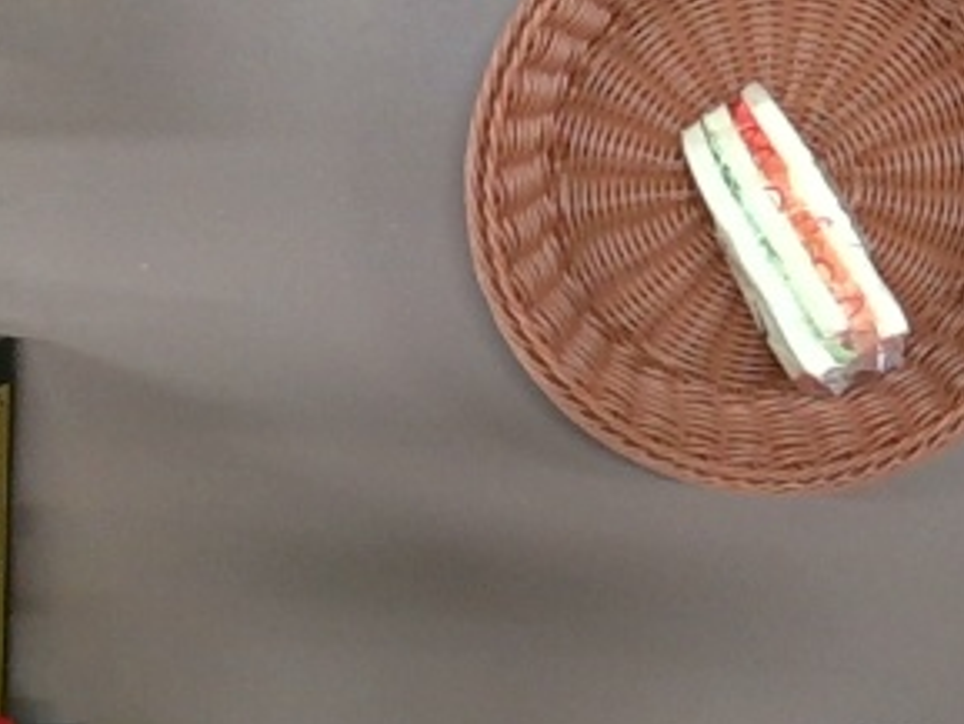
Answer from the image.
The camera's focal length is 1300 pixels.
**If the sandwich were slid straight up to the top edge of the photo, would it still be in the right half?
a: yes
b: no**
a

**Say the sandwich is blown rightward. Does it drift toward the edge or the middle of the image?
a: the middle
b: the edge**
b

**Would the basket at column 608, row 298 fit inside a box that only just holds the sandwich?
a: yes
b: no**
b

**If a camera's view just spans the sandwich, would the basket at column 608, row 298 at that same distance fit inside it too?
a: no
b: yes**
a

